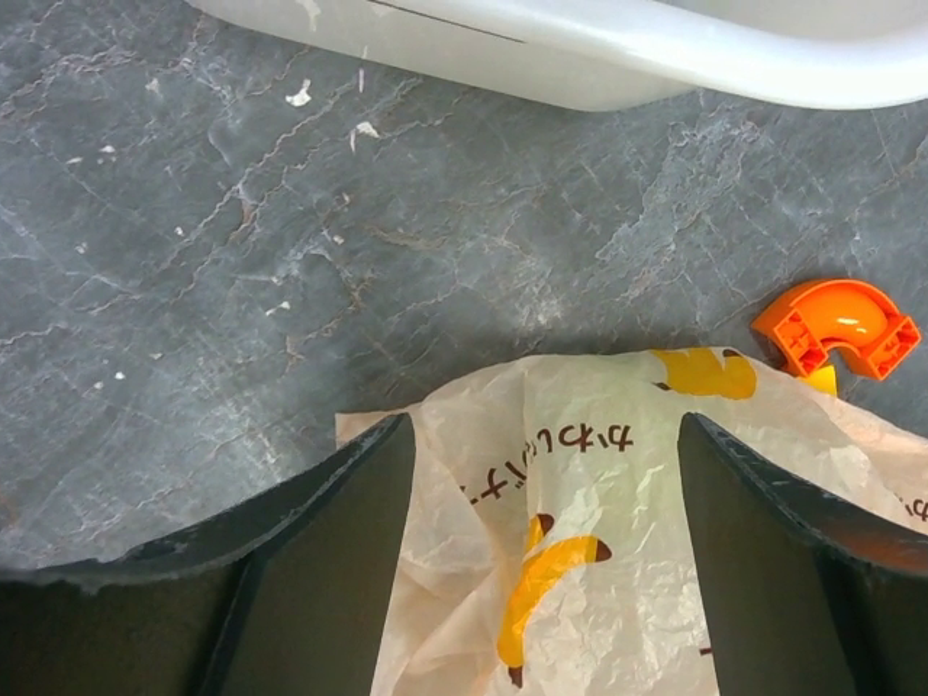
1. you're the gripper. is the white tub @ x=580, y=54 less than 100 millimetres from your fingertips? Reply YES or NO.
YES
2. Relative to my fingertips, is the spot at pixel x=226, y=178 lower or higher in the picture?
higher
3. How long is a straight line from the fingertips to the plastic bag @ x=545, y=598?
64 millimetres
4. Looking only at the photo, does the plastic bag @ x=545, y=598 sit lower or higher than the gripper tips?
lower
